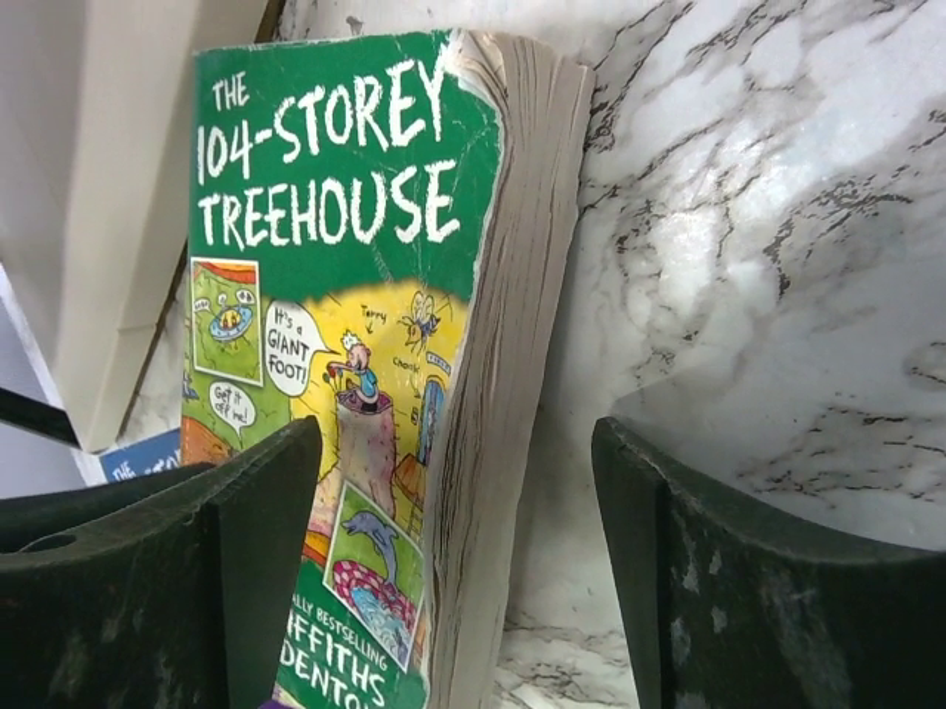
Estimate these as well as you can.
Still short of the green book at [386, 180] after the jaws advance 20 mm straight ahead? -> yes
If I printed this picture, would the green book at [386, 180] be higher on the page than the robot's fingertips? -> yes
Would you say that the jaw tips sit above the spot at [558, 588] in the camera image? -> yes
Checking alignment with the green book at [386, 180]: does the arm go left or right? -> left
